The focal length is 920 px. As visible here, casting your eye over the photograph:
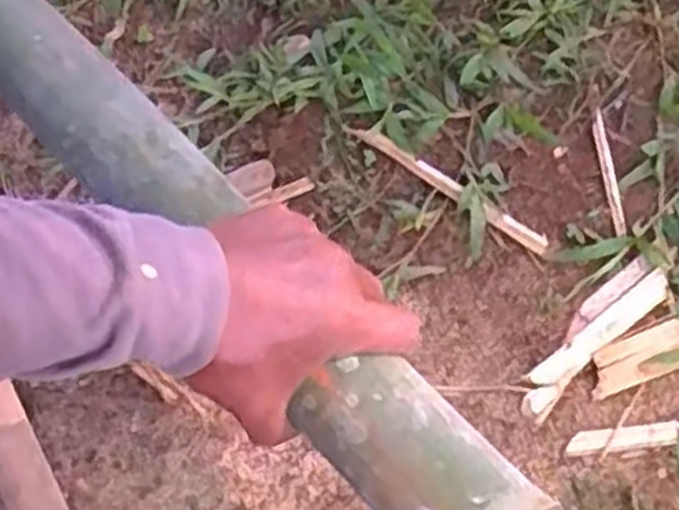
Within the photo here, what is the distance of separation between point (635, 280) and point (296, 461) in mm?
279

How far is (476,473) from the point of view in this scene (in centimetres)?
42.8

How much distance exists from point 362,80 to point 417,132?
66mm

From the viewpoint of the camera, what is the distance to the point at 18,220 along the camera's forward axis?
37.8cm

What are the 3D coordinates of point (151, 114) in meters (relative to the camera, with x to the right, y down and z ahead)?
(-0.109, -0.082, 0.534)

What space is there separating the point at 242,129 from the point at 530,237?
0.24 m

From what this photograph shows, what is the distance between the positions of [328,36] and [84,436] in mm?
368

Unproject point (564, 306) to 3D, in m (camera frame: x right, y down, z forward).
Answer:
(0.164, 0.037, 0.675)

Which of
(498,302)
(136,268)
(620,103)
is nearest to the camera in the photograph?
(136,268)

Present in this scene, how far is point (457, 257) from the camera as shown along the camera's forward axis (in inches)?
27.19

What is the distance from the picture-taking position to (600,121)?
73.9 cm

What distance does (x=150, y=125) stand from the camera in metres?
0.53

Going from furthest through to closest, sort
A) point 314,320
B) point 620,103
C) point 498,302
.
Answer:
point 620,103
point 498,302
point 314,320

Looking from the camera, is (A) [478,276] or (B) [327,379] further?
(A) [478,276]

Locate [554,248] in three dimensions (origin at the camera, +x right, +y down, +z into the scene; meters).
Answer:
(0.162, -0.005, 0.692)

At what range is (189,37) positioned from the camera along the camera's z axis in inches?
30.81

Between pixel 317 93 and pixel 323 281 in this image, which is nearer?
pixel 323 281

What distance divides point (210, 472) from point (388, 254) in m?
0.20

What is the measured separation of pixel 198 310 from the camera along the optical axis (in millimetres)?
400

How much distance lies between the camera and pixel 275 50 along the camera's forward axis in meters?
0.76

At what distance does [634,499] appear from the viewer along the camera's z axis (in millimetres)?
601

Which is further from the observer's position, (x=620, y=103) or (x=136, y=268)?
(x=620, y=103)

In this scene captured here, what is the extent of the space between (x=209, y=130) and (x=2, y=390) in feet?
0.82
